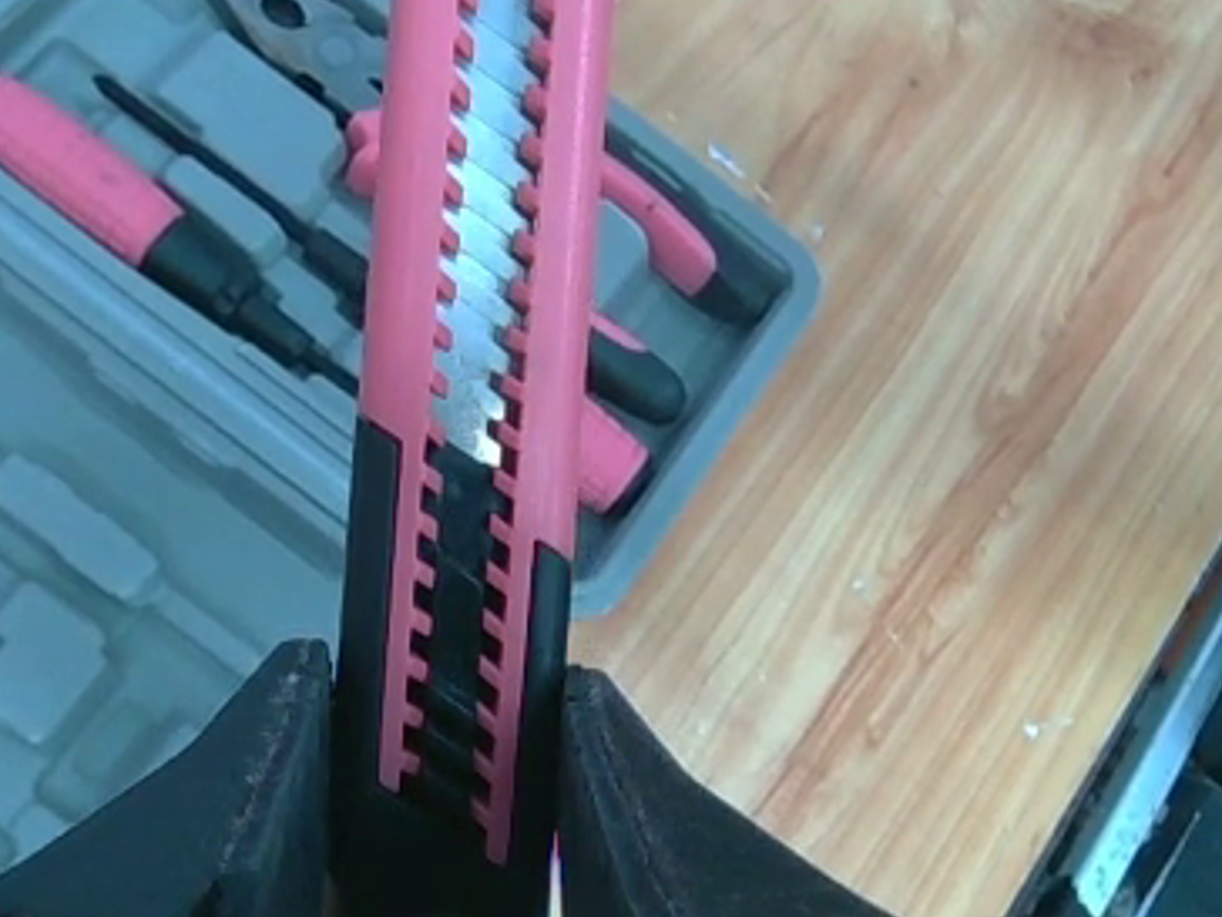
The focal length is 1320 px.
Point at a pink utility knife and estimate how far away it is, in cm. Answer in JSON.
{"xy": [451, 656], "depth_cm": 13.5}
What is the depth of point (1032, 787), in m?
0.34
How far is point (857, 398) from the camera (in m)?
0.35
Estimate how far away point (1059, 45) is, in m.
0.41
